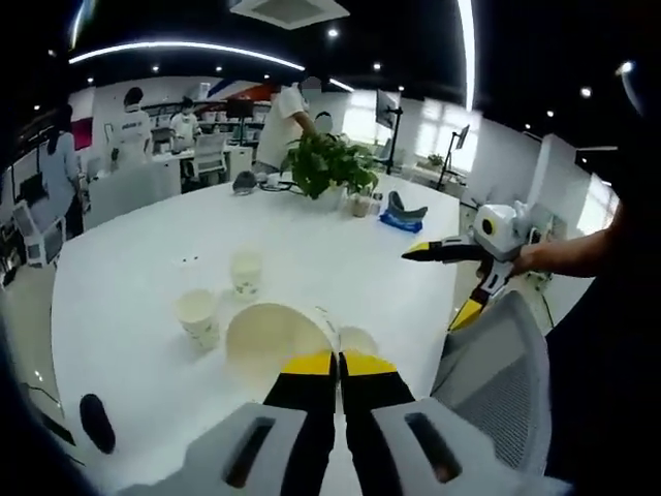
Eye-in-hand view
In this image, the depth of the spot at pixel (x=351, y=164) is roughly 0.80 meters.
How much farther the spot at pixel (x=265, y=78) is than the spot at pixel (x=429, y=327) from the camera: 4.16 meters.
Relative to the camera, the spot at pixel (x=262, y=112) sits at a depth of 5.12 meters.
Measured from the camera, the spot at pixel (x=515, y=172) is 3.65 meters away.
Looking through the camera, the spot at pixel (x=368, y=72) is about 3.96 meters away.
